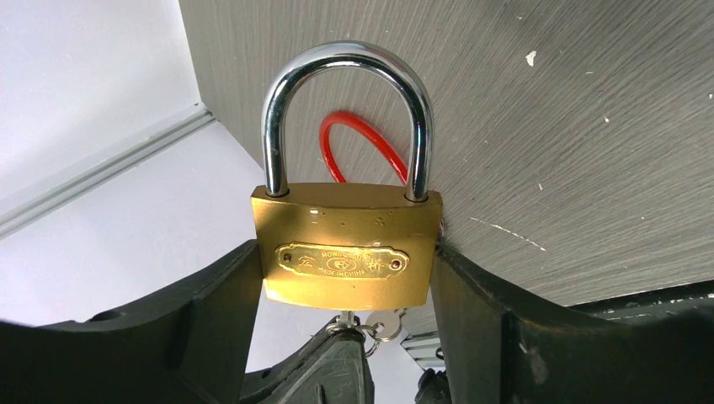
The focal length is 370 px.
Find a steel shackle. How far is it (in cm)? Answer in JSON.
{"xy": [333, 55], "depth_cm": 10.3}
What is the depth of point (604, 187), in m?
0.260
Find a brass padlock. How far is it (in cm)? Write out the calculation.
Pixel: (348, 235)
Opposite edges: (266, 176), (427, 176)
Apparent span = 427 − 266 = 161 px
Real span ≈ 5.4 cm
Distance = focal length × real span / apparent span = 370 × 5.4 / 161 = 12.4 cm
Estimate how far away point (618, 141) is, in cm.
23.5
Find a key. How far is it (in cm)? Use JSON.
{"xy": [385, 320], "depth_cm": 18.7}
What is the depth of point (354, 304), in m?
0.144
